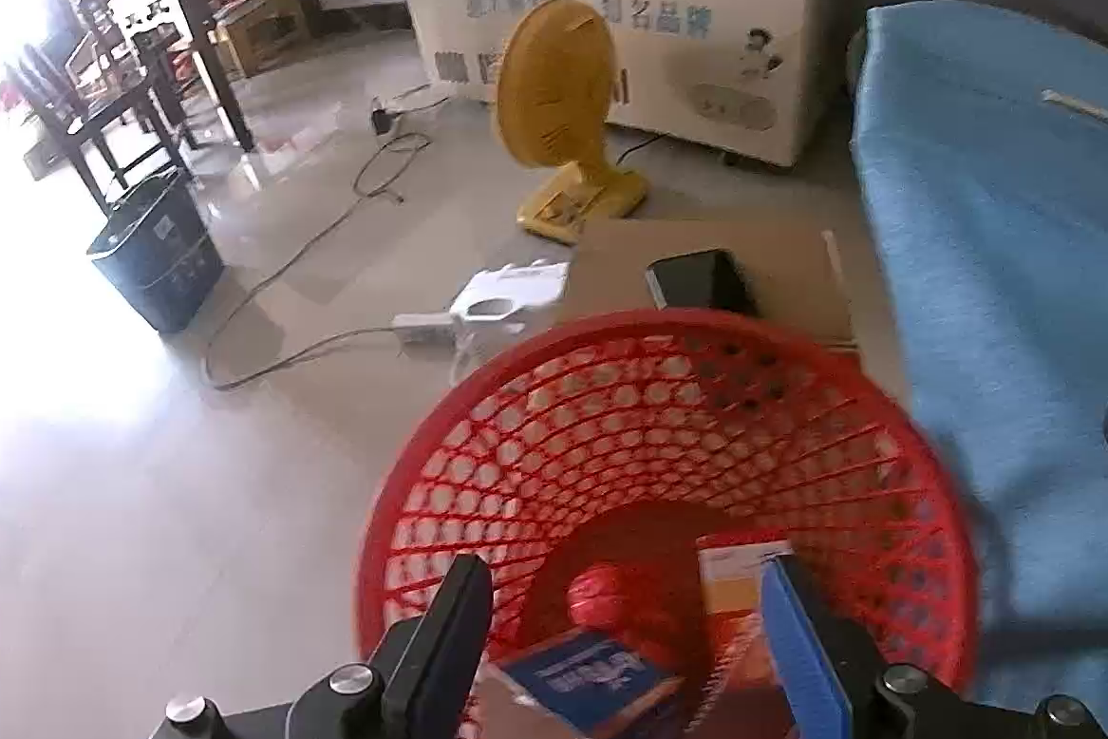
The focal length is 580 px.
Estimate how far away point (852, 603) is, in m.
0.269
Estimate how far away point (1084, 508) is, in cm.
16.7
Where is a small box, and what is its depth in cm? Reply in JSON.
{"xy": [578, 719], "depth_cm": 19.3}
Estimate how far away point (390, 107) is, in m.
1.555
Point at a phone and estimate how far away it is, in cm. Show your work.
Position in the image: (705, 277)
Edges: (646, 274), (744, 283)
Size in the image = sqrt((744 - 646)**2 + (283 - 274)**2) = 98 px
Actual size ~ 7.8 cm
Distance = focal length * actual size / size in the image = 580 * 7.8 / 98 = 46.2 cm
